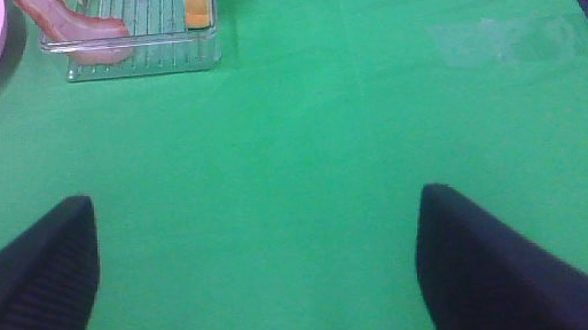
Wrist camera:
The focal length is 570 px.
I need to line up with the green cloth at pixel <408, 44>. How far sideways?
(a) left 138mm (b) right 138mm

b

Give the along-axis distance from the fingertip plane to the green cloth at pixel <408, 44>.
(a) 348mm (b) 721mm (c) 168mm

a

